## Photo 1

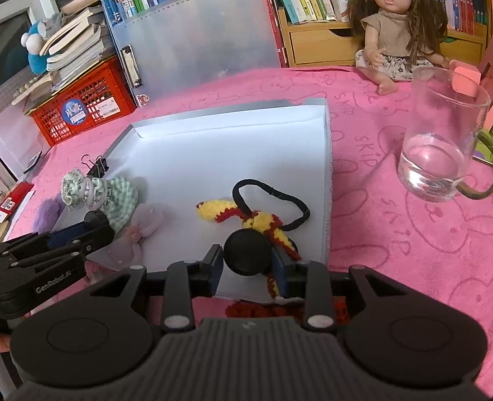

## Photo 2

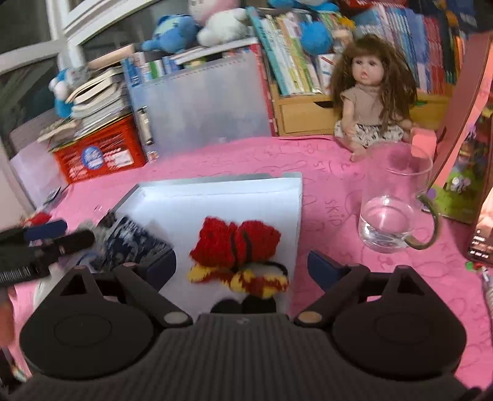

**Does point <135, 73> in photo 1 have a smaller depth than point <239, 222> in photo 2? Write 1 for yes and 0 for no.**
0

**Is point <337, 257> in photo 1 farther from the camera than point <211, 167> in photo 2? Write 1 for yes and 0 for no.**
0

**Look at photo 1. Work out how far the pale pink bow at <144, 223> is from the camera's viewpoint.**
about 0.23 m

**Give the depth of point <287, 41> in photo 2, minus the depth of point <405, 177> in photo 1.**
0.27 m

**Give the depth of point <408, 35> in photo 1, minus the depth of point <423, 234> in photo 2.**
0.06 m

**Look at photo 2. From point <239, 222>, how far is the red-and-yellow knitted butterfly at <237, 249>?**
about 0.09 m

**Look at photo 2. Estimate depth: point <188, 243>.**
about 0.29 m

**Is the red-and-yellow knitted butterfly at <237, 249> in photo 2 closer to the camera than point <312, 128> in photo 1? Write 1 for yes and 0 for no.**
1

